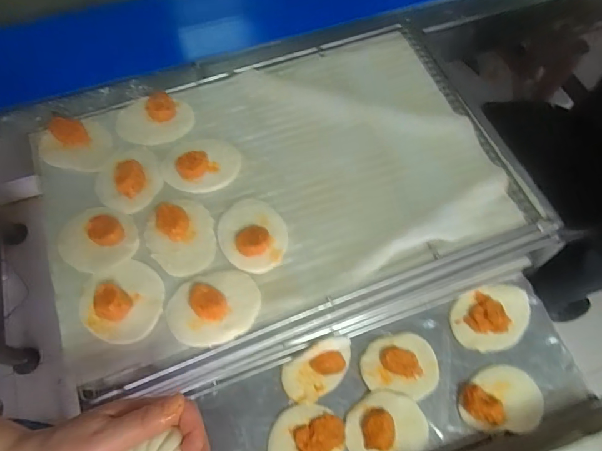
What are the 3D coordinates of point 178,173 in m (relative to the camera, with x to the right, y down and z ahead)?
(-0.167, -0.071, 0.585)

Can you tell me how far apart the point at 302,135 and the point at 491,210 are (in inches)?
10.95

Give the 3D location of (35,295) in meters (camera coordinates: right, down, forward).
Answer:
(-0.865, 0.229, 1.394)

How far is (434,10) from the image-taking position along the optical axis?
797 mm

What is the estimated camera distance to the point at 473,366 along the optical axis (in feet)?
1.908

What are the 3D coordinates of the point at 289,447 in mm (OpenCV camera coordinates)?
(-14, 275, 531)

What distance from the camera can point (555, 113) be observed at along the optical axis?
2.958ft

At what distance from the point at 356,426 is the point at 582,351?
3.905 ft

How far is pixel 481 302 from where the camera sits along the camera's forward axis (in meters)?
0.600

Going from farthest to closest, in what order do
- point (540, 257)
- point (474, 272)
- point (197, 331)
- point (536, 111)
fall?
point (540, 257) → point (536, 111) → point (474, 272) → point (197, 331)

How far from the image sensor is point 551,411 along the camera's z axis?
54.7 cm

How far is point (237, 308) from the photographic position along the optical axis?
0.511 m

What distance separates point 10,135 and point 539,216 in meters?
0.809

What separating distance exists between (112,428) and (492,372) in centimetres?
47.7

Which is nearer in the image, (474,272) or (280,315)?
(280,315)

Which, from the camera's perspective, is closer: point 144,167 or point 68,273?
point 68,273

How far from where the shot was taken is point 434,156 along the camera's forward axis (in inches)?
23.95

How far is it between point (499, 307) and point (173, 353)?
1.423 feet

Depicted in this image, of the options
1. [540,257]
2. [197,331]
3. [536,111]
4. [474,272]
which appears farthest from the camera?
[540,257]

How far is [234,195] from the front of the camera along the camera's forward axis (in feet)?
1.915

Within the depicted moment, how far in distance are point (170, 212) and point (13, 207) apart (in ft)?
4.575

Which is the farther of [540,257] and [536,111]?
[540,257]

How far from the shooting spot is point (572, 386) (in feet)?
1.850
